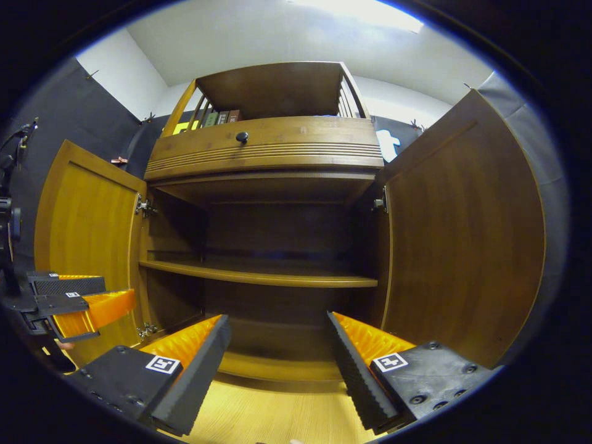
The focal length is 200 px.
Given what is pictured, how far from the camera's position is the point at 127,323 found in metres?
0.27

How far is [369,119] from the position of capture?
0.37 meters

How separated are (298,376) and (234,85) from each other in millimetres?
1105

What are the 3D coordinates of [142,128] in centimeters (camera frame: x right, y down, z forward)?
(-95.7, -70.2, 84.5)

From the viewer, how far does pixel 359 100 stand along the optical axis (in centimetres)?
40.8

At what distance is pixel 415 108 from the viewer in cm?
121.5

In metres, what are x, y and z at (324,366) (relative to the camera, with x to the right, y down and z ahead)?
(0.083, 0.404, 0.364)

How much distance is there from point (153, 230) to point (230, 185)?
0.809ft

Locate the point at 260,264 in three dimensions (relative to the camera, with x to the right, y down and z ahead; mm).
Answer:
(-120, 168, 656)

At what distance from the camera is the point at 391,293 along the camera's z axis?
0.27m

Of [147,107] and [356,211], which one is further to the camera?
[147,107]

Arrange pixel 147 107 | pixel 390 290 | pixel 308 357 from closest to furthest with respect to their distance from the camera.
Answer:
pixel 390 290, pixel 308 357, pixel 147 107

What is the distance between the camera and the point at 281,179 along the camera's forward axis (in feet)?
1.26

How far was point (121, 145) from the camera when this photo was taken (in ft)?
2.35

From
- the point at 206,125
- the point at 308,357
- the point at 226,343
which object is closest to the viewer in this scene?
the point at 226,343

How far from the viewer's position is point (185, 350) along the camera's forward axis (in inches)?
2.97

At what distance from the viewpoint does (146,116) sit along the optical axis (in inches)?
35.01

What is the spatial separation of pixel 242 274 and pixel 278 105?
80.3 centimetres

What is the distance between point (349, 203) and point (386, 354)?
0.57 metres

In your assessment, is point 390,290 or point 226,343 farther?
point 390,290

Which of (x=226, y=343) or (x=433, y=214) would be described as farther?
(x=433, y=214)

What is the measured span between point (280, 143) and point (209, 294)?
2.094 feet

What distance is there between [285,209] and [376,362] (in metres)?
0.65
